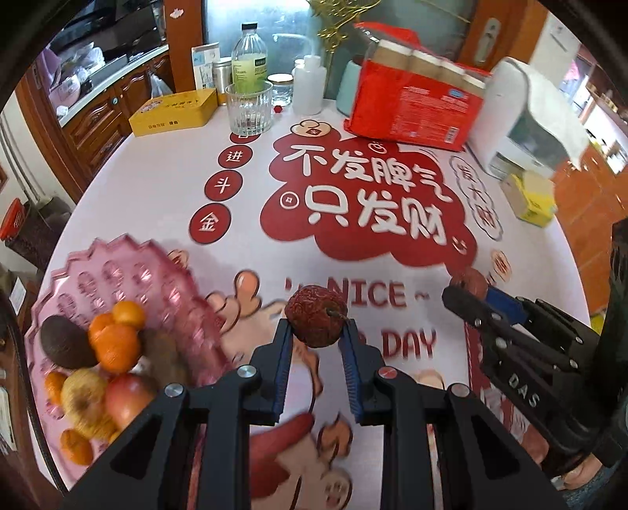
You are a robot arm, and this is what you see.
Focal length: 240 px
the table @ 149,196 or the pink tray @ 130,267 farther away = table
the yellow box @ 175,112 depth estimate (meters) = 0.345
the white squeeze bottle @ 308,84 depth from viewpoint (meters) = 0.372
the wrinkled red date @ 315,322 range from camera (meters) = 0.114
the kiwi @ 161,353/the spot at 435,156 farther from lens = spot at 435,156
the spot at 207,219 farther than the spot at 473,281 by (meters) = 0.133
the spot at 475,267 range from camera (meters) = 0.300
